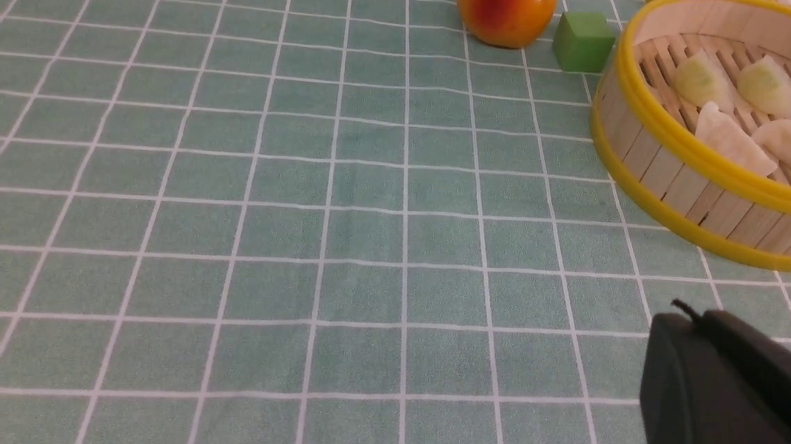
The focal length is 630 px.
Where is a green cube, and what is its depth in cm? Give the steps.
Pixel: (585, 37)
Endpoints: (584, 12), (584, 71)
Size in pixels = 71 - 12 = 59 px
Physical size ≈ 4.7 cm
Depth = focal length * physical size / size in pixels = 630 * 4.7 / 59 = 50.2 cm
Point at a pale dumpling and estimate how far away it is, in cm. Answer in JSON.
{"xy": [764, 80], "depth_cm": 46.2}
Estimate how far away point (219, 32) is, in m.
0.48
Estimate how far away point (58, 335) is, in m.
0.31
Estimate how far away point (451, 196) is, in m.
0.41
